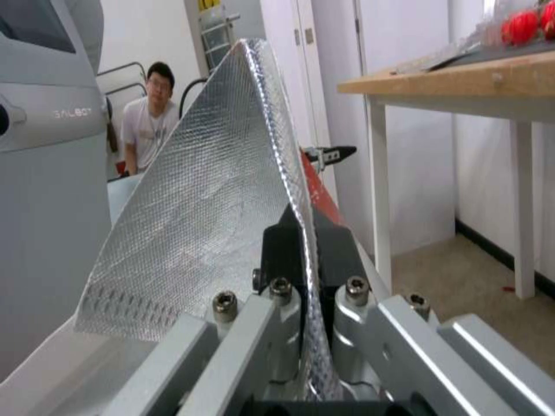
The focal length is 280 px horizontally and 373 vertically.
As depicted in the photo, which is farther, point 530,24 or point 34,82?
point 530,24

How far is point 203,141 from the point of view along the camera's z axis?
0.567 feet

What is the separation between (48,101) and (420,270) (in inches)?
55.22

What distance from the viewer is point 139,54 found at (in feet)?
9.340

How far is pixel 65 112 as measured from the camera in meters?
0.252

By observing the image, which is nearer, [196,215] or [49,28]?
[196,215]

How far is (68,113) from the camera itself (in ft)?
0.838

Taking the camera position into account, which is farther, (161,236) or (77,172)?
(77,172)

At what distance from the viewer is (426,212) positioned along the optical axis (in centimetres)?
142.3

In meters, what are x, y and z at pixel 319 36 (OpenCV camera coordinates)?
(0.169, -0.543, 1.161)

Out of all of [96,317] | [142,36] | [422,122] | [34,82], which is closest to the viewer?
[96,317]

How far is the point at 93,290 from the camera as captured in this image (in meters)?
0.176

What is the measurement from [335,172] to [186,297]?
1220 mm

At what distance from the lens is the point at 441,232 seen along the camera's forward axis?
1451 mm

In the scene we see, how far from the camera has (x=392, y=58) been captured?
121.8cm

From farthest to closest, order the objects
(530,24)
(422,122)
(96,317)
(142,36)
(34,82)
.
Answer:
(142,36)
(422,122)
(530,24)
(34,82)
(96,317)

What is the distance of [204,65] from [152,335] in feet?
10.911

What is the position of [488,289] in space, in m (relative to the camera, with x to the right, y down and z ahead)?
(0.827, 0.236, 1.099)

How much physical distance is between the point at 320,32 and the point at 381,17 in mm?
267

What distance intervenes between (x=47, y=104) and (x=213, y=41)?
3363 mm

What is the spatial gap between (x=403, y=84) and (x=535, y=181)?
2.871ft

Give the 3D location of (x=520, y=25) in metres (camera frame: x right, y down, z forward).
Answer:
(0.267, -0.154, 0.307)

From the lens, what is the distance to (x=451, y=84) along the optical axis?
323 millimetres
